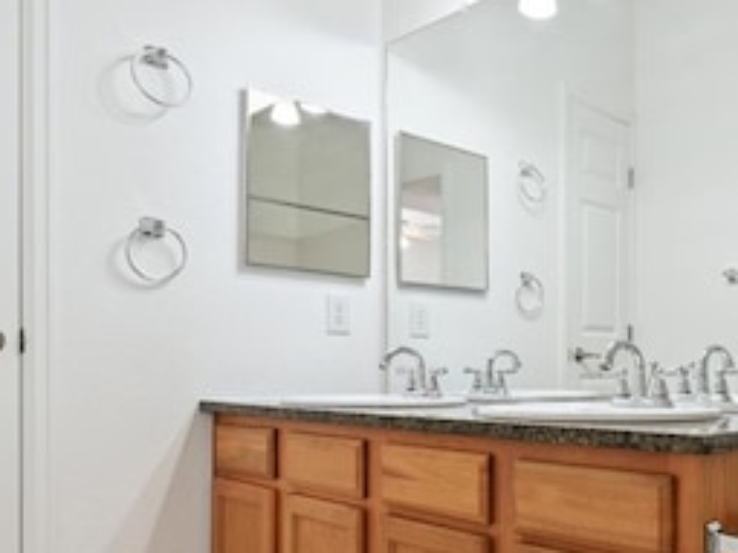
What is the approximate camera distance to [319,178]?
2.55 m

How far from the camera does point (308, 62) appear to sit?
259 centimetres

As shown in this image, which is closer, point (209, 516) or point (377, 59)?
point (209, 516)

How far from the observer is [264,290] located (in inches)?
95.6

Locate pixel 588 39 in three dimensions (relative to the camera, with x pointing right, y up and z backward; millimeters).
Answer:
(573, 608, -2054)

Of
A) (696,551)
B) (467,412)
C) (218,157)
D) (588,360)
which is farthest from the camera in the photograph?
(218,157)

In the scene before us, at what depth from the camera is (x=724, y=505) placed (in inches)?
41.7

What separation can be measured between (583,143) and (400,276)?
787 millimetres

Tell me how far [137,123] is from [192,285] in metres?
0.42

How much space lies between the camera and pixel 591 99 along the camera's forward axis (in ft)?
6.70

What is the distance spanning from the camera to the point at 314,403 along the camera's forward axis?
6.65ft

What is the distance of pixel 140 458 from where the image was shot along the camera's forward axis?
7.18 ft

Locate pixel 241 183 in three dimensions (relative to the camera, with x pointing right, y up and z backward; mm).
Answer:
(-324, 245, -2425)

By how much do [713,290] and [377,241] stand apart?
1.21 m

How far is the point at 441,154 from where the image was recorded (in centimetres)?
253

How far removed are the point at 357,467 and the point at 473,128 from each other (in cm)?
117

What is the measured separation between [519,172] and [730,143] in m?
0.69

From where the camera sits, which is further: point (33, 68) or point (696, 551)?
point (33, 68)

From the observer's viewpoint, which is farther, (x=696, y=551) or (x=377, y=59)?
(x=377, y=59)

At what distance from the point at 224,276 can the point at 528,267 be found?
0.84m

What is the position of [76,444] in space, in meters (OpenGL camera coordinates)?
(-0.67, -0.42, -2.11)

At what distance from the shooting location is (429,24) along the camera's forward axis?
2575mm

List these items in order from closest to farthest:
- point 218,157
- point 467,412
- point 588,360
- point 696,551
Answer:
point 696,551, point 467,412, point 588,360, point 218,157
